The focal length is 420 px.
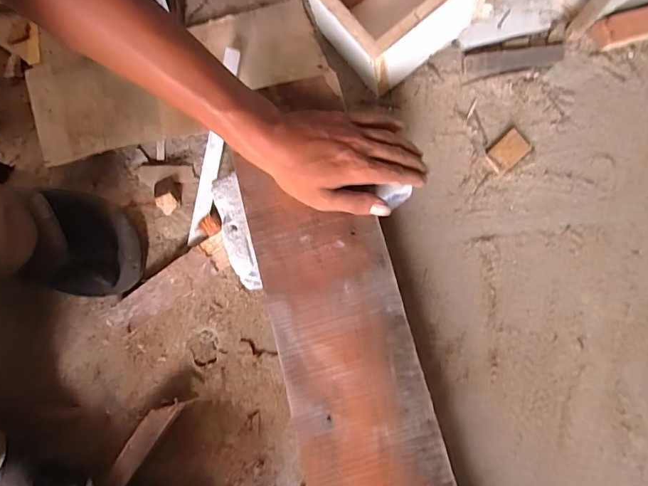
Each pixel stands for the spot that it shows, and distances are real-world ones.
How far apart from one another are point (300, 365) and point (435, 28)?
0.371m

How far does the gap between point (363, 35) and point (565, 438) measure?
18.46 inches

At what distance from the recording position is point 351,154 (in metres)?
0.367

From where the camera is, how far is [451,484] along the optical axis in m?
0.352

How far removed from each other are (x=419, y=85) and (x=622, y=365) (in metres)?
0.394

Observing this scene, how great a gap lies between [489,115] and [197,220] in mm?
375

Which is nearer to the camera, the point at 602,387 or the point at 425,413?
the point at 425,413

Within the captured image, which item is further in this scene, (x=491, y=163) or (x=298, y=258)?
(x=491, y=163)

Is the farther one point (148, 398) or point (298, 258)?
point (148, 398)

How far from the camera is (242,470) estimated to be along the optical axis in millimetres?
445

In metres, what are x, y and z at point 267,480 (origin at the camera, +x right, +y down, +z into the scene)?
(-0.058, 0.245, 0.442)

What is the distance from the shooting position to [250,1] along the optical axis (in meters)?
0.543

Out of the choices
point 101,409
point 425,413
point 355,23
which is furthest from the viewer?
point 101,409

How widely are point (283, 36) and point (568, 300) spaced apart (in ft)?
1.525

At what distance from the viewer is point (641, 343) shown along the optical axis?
1.474 ft

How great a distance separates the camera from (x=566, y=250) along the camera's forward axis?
1.534 ft

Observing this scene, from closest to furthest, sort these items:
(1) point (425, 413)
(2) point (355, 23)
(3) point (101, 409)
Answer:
(1) point (425, 413) < (2) point (355, 23) < (3) point (101, 409)

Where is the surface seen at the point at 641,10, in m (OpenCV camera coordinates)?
(0.397, -0.291, 0.495)

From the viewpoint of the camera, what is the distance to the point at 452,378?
0.448 metres

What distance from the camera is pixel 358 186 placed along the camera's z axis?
382 millimetres

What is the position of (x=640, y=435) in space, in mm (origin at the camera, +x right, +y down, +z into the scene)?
(332, 201, 431)

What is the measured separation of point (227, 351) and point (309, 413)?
0.142m

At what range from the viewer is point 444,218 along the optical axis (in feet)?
1.577
